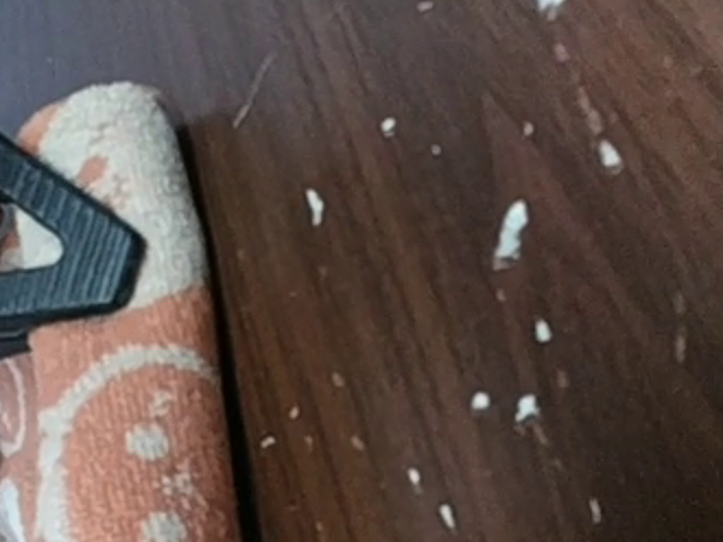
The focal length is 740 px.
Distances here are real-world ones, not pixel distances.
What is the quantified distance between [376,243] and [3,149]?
0.261ft

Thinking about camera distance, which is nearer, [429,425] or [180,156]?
[429,425]

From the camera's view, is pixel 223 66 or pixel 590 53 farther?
pixel 223 66

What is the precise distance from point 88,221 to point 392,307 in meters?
0.062

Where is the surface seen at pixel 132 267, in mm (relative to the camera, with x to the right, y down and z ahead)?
(-42, -1, 131)

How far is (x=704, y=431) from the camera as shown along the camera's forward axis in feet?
0.236

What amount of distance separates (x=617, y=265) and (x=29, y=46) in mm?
272

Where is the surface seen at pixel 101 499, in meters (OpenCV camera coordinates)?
(-0.043, 0.038, 0.113)

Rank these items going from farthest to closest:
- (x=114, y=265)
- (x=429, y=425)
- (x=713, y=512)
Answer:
(x=114, y=265) → (x=429, y=425) → (x=713, y=512)

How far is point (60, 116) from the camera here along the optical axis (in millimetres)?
147

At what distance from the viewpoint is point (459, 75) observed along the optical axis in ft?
0.336

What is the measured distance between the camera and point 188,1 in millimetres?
168

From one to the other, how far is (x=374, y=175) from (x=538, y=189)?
1.21 inches

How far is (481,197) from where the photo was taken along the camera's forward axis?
0.098 m

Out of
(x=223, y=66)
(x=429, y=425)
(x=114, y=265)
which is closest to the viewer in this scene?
(x=429, y=425)

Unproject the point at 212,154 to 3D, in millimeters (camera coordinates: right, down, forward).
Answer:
(-31, -25, 152)

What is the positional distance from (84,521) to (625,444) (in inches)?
3.41

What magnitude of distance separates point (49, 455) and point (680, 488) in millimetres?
104

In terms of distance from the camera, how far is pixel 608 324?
0.082 meters

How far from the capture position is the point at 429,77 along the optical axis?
0.350 feet

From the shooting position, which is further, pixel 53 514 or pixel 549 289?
pixel 53 514

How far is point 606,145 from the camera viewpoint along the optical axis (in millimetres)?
84

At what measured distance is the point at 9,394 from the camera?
0.648 ft
